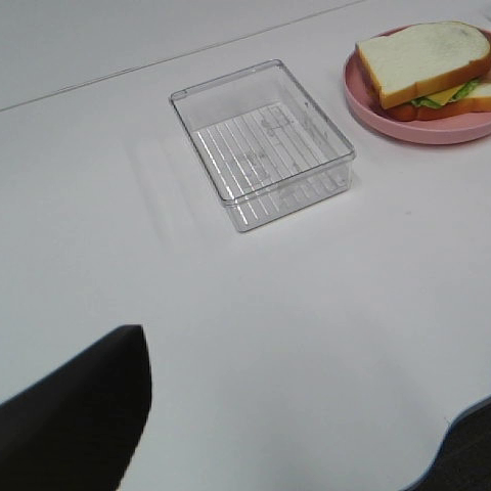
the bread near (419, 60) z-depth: 21 inches.
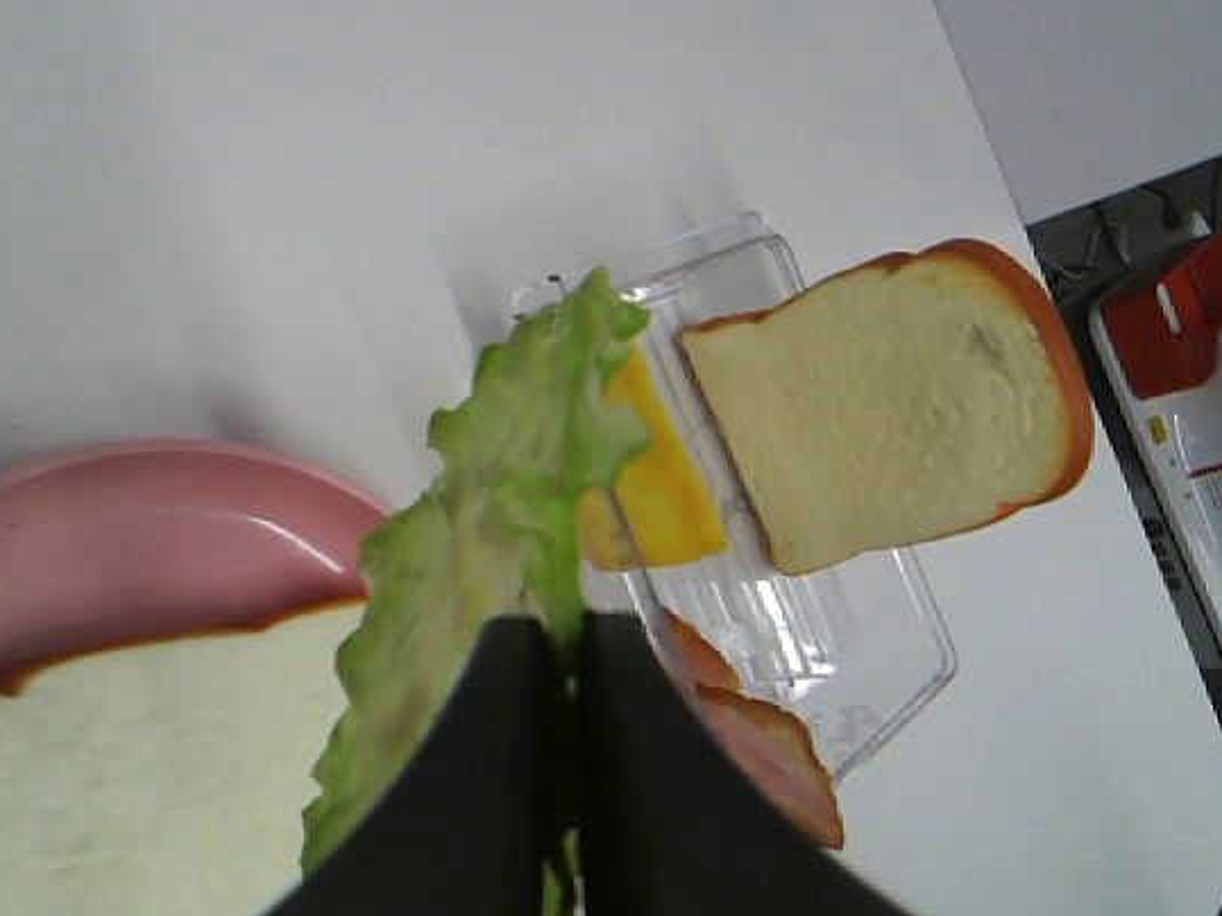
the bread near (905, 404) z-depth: 16 inches.
